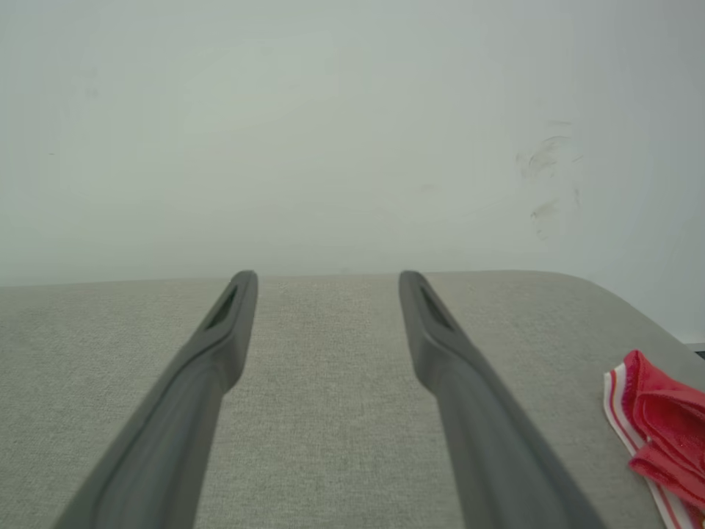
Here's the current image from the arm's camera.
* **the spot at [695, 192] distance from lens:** 64.4 centimeters
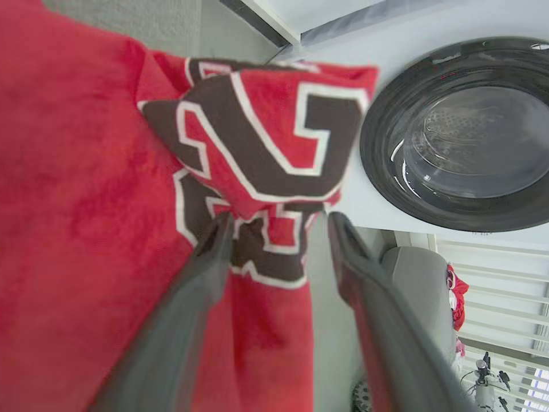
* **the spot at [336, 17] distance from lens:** 65.3 centimeters
